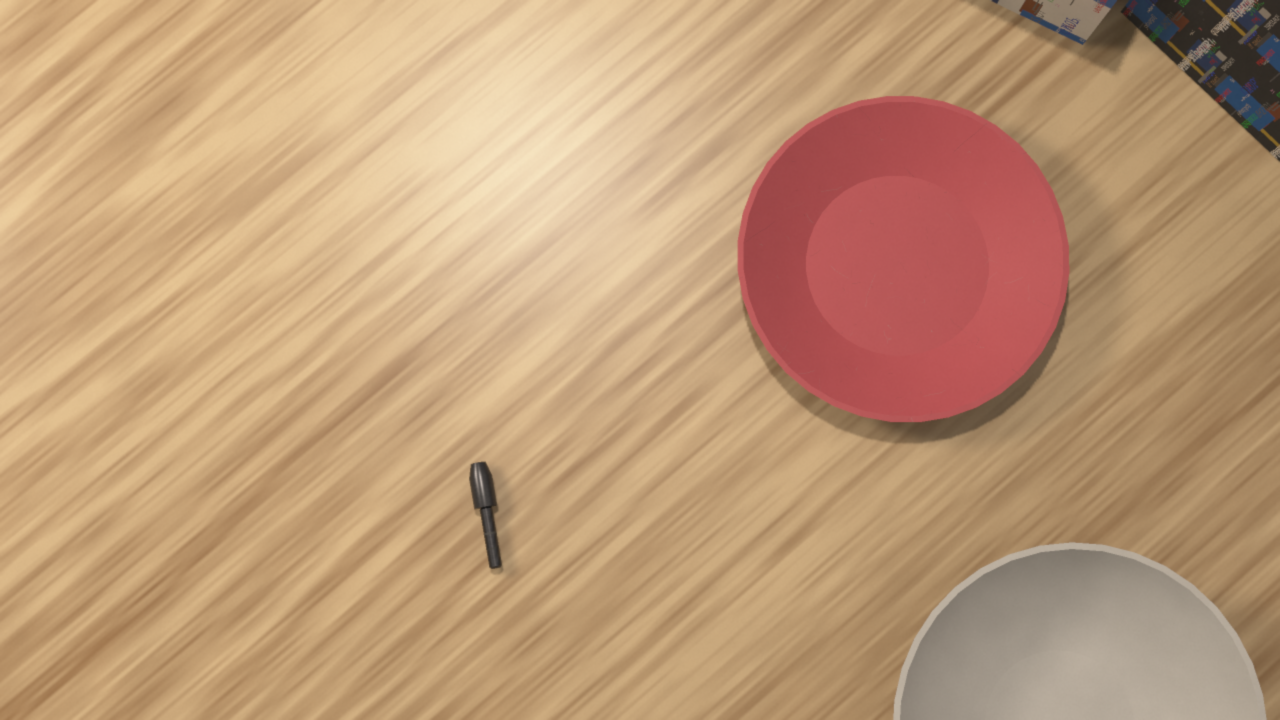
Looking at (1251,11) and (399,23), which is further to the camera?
(399,23)

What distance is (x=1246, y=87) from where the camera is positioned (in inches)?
35.58

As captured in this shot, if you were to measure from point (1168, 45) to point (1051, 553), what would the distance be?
0.27 meters

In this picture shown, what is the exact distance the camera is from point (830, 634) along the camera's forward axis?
904 mm

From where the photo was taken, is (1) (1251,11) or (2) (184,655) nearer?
(1) (1251,11)

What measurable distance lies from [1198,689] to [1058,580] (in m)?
0.08

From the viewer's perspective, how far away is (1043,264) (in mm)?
911

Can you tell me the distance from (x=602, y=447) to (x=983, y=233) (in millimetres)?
217

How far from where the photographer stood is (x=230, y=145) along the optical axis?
937 mm

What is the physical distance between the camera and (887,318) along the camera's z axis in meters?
0.92

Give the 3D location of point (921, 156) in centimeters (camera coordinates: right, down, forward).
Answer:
(14.0, -10.1, 92.8)

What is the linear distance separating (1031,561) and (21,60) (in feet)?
1.83

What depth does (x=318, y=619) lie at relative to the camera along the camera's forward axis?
90.4 cm

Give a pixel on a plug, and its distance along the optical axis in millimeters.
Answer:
(485, 506), 902 millimeters

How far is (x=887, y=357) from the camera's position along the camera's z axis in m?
0.92

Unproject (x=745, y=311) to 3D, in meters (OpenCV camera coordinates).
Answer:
(0.052, -0.024, 0.926)

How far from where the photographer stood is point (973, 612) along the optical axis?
34.73 inches
